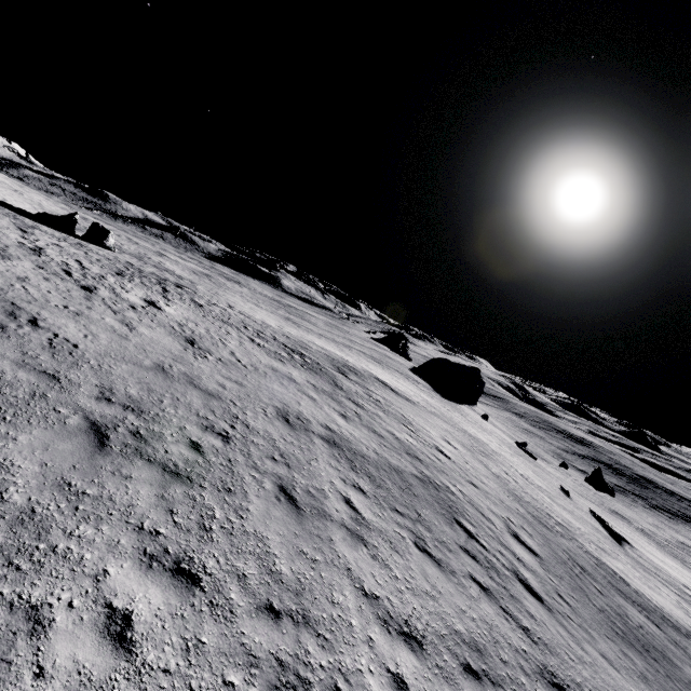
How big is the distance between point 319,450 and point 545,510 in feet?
51.7

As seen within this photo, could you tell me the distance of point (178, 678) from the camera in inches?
153

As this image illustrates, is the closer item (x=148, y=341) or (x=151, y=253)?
(x=148, y=341)

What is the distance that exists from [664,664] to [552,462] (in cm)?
5722

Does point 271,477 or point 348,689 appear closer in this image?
point 348,689

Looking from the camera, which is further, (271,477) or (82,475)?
(271,477)

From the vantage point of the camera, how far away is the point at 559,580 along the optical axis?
12242 mm

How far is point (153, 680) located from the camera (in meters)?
3.74

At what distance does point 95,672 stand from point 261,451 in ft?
18.5

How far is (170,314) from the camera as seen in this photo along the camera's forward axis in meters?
17.3

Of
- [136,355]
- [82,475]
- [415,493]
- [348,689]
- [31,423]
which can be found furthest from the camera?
[415,493]

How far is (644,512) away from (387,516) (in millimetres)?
72714

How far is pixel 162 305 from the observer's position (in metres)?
18.4

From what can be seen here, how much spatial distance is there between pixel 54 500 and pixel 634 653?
52.5 feet

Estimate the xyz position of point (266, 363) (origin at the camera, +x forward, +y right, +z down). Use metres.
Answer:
(17.44, -4.01, 0.90)

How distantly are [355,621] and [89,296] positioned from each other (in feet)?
49.1

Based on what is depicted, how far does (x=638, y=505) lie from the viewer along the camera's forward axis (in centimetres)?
6075

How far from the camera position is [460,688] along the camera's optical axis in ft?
19.2

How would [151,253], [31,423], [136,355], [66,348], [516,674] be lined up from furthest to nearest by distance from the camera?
[151,253]
[136,355]
[66,348]
[516,674]
[31,423]

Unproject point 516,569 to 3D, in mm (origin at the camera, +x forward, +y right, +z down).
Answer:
(11016, 5456, 7143)

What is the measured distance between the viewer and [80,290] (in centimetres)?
1414

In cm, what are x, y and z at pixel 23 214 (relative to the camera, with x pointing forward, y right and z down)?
(3011, -2809, -1143)

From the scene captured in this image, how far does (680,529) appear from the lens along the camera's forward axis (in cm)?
5722
